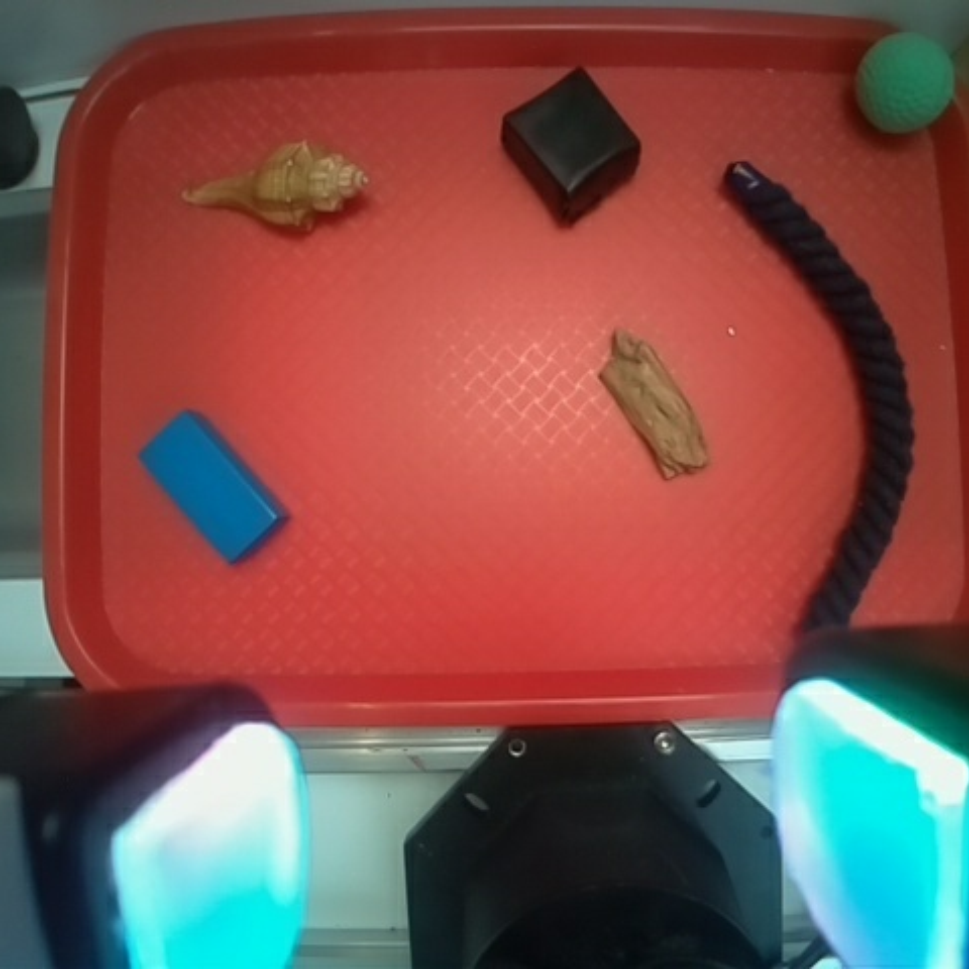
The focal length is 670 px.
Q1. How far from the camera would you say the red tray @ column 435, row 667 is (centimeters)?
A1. 27.7 centimeters

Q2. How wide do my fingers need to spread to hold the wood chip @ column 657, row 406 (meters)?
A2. 0.025 meters

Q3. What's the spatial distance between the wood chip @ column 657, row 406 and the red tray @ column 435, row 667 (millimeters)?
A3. 141 millimeters

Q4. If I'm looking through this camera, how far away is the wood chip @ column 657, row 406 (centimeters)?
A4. 26.8 centimeters

